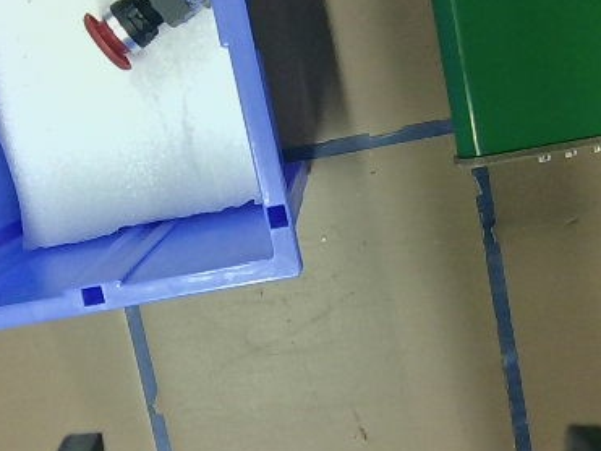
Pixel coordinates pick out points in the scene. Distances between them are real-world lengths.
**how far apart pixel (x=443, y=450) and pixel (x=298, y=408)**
Roughly 10.0 cm

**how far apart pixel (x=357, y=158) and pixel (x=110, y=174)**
Roughly 15.3 cm

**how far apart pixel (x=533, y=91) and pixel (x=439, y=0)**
Roughly 6.9 cm

